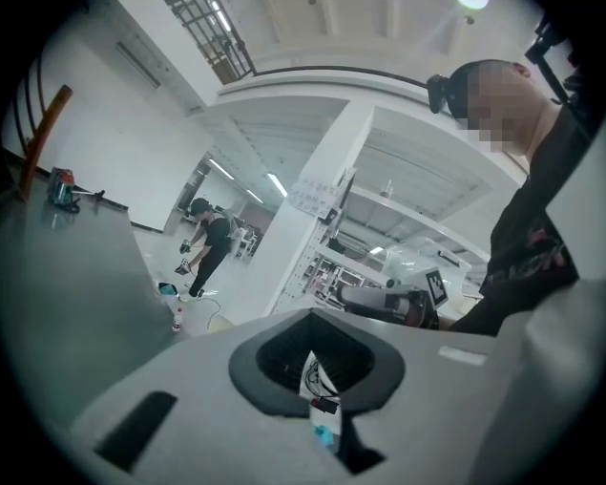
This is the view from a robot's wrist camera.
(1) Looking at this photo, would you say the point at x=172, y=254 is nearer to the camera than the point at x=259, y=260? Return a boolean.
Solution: False
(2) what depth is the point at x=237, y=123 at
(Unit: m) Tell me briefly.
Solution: It's 2.2 m away.
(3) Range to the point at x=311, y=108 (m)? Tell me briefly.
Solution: The camera is 1.3 m from the point at x=311, y=108.
